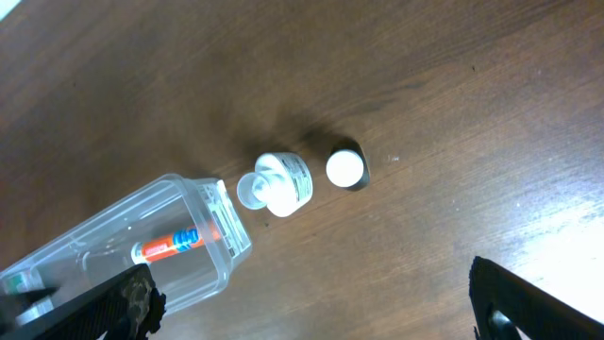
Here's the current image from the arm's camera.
Tell me if the white bottle located at (276, 188) is further right than the fingers. Reply YES or NO.
Answer: NO.
How far is the white bottle located at (276, 188) beyond where the jaws currently end, along the gripper axis? Use a full sentence.
Answer: Looking down the gripper's axis, the fingertips are behind the white bottle located at (276, 188) by 16.9 centimeters.
